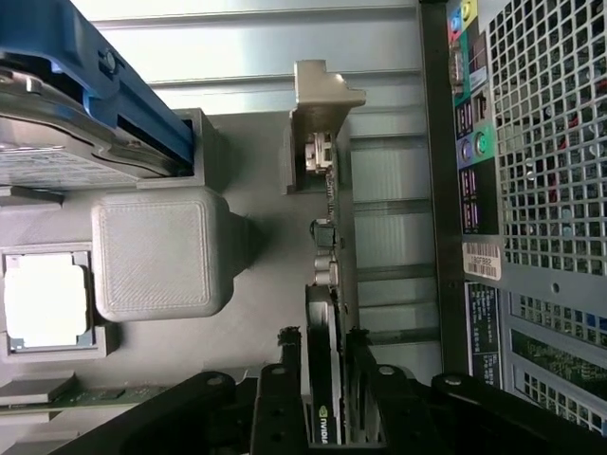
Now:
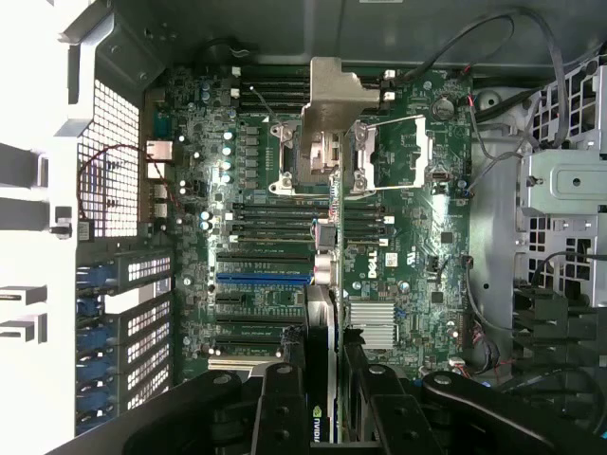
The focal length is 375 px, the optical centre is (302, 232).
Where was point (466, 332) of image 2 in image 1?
out of view
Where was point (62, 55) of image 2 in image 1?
out of view
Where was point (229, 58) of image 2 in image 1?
out of view
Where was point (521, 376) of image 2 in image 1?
out of view
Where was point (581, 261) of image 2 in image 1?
out of view
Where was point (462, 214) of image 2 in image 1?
out of view
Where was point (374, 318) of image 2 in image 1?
out of view
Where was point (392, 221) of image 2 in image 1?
out of view
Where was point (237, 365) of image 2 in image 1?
out of view
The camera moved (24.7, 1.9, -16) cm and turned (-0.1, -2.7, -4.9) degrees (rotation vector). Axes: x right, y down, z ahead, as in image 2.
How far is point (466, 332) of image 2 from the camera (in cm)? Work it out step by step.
Match in image 1: out of view, so can't triangulate
Depth: about 35.9 cm
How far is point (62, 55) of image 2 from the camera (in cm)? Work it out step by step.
Match in image 1: out of view, so can't triangulate
Depth: about 23.1 cm
